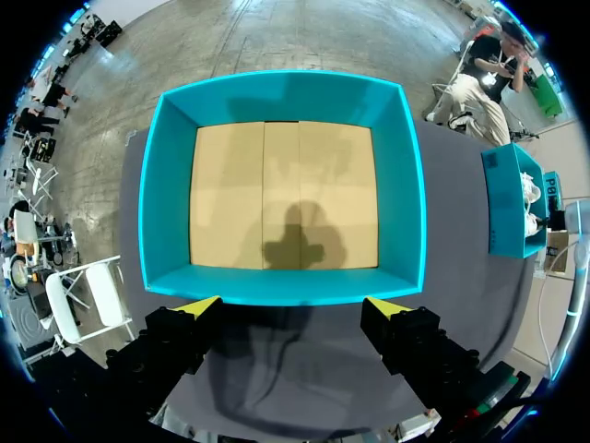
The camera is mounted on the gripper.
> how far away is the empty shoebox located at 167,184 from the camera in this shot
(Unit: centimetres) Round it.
26 cm, roughly.
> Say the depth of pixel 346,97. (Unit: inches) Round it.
10 in or so.
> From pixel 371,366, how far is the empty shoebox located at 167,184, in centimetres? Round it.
It's about 56 cm.
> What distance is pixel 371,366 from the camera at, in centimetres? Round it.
35 cm.
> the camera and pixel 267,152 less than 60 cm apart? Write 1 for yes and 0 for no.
1
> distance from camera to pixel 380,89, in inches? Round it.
It's 9 in away.
